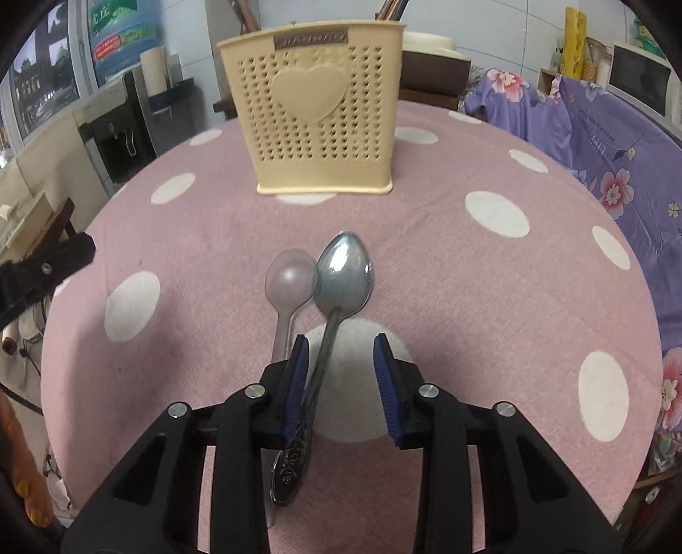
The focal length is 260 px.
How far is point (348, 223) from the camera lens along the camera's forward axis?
20.7cm

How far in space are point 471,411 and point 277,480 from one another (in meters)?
0.090

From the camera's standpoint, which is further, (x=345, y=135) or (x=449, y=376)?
(x=345, y=135)

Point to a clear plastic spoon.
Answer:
(290,284)

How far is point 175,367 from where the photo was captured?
133 millimetres

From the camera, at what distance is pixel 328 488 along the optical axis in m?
0.092

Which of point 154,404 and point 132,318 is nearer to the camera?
point 154,404

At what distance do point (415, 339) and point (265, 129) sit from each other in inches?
7.84

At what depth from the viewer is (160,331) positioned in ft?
0.490

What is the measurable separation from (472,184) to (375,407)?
0.240 meters

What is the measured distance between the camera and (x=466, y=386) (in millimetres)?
121

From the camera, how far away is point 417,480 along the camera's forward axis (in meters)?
0.092

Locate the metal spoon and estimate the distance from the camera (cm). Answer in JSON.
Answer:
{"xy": [341, 276], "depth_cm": 15.1}

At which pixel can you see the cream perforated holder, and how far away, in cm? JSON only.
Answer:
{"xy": [319, 111], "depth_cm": 17.3}

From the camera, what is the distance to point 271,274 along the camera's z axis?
162mm

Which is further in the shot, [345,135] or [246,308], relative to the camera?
[345,135]

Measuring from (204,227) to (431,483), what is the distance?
246 millimetres

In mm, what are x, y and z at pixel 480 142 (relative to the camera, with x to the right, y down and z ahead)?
(217, -208, 329)

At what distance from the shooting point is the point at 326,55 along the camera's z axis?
136 mm

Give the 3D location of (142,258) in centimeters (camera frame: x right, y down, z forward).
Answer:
(-19.0, -1.6, 19.8)
